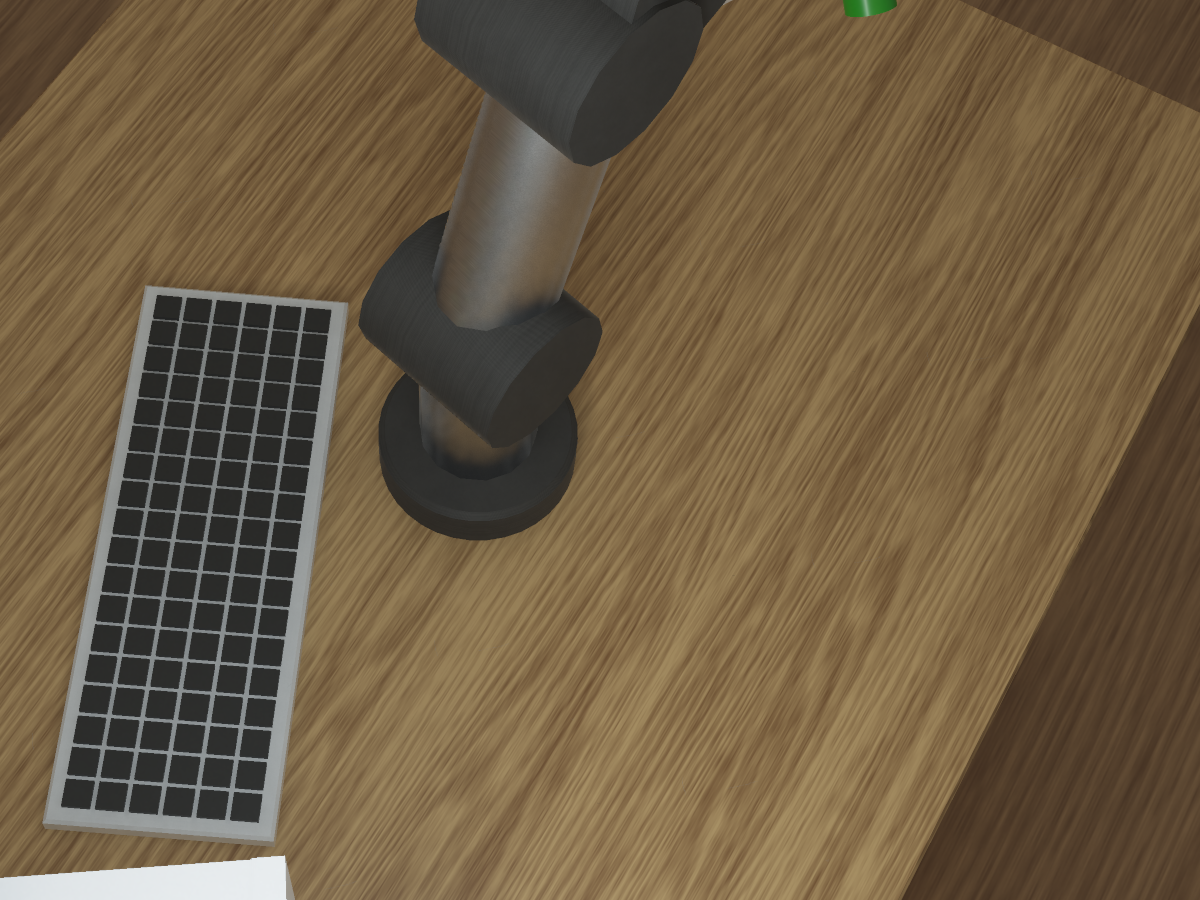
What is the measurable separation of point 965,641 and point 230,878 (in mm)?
551

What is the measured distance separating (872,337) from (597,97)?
0.47 meters

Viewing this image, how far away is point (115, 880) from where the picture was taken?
2.962 feet

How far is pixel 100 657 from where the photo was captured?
48.98 inches

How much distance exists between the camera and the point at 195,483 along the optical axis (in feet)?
4.27

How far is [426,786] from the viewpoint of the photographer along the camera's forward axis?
1.24 m

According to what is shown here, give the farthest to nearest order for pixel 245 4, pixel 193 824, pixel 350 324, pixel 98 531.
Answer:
pixel 245 4 → pixel 350 324 → pixel 98 531 → pixel 193 824

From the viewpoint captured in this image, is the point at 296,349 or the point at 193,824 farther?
the point at 296,349

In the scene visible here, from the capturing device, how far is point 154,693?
1.24 m

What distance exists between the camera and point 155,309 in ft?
4.45

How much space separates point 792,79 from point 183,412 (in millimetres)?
488

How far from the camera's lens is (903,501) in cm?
134.4

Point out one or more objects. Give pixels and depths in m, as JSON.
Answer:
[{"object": "keyboard", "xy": [201, 571], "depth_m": 1.277}]

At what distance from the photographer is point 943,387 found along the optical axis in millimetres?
1384

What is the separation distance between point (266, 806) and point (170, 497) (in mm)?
205

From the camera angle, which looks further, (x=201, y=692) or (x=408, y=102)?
(x=408, y=102)

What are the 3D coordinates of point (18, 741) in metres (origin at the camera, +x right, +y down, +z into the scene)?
(-0.336, 0.168, 1.235)

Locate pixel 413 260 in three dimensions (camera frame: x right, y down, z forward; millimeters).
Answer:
(-102, -104, 1171)
